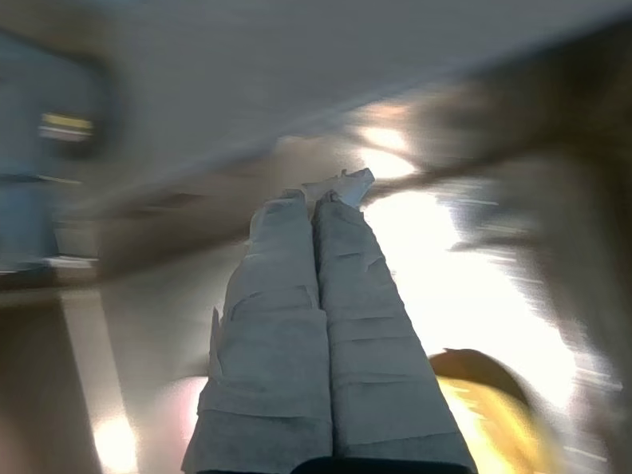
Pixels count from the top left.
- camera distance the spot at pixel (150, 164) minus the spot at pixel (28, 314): -0.215 metres
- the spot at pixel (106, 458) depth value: 0.477 metres
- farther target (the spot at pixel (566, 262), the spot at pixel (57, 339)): the spot at pixel (57, 339)
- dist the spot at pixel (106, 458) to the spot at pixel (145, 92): 0.396 metres
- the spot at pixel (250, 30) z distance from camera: 0.216 metres
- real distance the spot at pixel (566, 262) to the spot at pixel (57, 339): 0.442 metres
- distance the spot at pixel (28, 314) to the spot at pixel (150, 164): 0.305 metres
